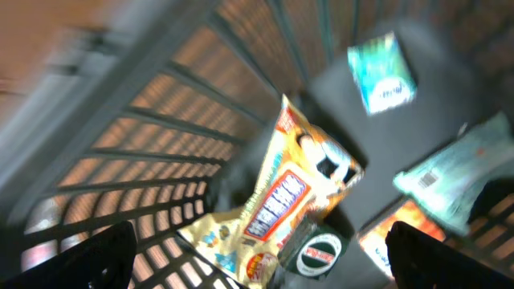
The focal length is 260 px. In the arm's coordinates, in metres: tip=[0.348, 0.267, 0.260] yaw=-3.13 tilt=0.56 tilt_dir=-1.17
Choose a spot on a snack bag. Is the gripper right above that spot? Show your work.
Snack bag: at (309, 172)
Going straight down, the gripper lands at: (299, 186)
Offset right in the picture: about 0.011 m
Offset up in the picture: about 0.015 m
Picture right, in the arm's axes = (cos(yaw), sin(yaw)) = (cos(-3.13), sin(-3.13)) = (-1.000, -0.012)
Picture up, in the arm's axes = (-sin(yaw), cos(yaw)) = (0.012, -1.000)
Move = offset right * picture right + offset up * picture up = 0.011 * (-1.000, -0.012) + 0.015 * (0.012, -1.000) = (-0.011, -0.015) m
Goal = tip + move = (0.348, 0.267) + (-0.011, -0.015) = (0.337, 0.252) m
Length of the move = sqrt((-0.011)^2 + (-0.015)^2) = 0.019 m
Lined up (within 0.02 m)? 0.019 < 0.02, so yes
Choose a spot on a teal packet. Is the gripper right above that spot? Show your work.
Teal packet: at (384, 80)
Going straight down, the gripper lands at: (299, 186)
Offset right in the picture: about 0.091 m
Offset up in the picture: about 0.117 m
Picture right, in the arm's axes = (cos(yaw), sin(yaw)) = (cos(-3.13), sin(-3.13)) = (-1.000, -0.012)
Picture up, in the arm's axes = (-sin(yaw), cos(yaw)) = (0.012, -1.000)
Move = offset right * picture right + offset up * picture up = 0.091 * (-1.000, -0.012) + 0.117 * (0.012, -1.000) = (-0.090, -0.118) m
Goal = tip + move = (0.348, 0.267) + (-0.090, -0.118) = (0.258, 0.149) m
Length of the move = sqrt((-0.090)^2 + (-0.118)^2) = 0.148 m
Lined up (within 0.02 m)? 0.148 >= 0.02, so no
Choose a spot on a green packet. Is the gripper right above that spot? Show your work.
Green packet: at (445, 181)
Going straight down, the gripper lands at: (299, 186)
Offset right in the picture: about 0.148 m
Offset up in the picture: about 0.007 m
Picture right, in the arm's axes = (cos(yaw), sin(yaw)) = (cos(-3.13), sin(-3.13)) = (-1.000, -0.012)
Picture up, in the arm's axes = (-sin(yaw), cos(yaw)) = (0.012, -1.000)
Move = offset right * picture right + offset up * picture up = 0.148 * (-1.000, -0.012) + 0.007 * (0.012, -1.000) = (-0.148, -0.009) m
Goal = tip + move = (0.348, 0.267) + (-0.148, -0.009) = (0.200, 0.258) m
Length of the move = sqrt((-0.148)^2 + (-0.009)^2) = 0.148 m
Lined up (within 0.02 m)? 0.148 >= 0.02, so no
